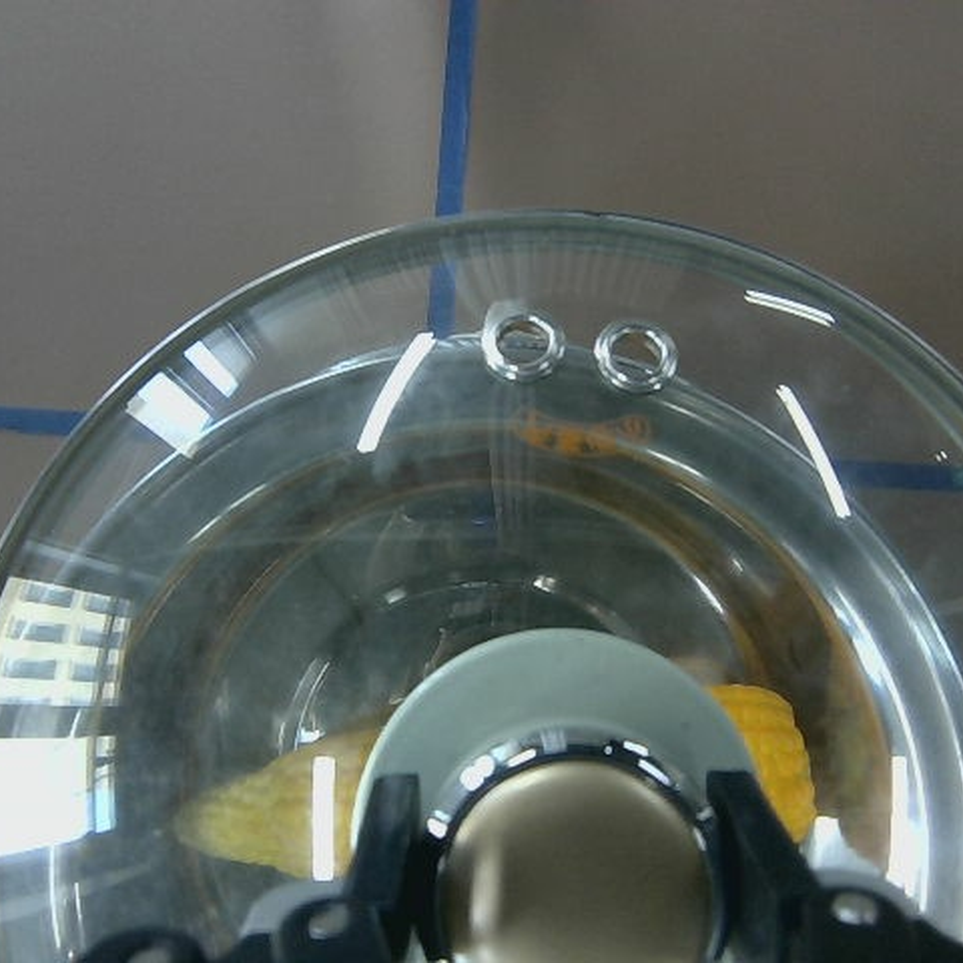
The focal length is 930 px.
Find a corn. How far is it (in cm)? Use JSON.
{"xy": [757, 711], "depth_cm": 23.1}
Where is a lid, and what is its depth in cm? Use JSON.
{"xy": [458, 432], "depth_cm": 21.7}
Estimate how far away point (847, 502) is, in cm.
20.8
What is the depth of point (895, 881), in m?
0.216
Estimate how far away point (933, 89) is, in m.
0.372
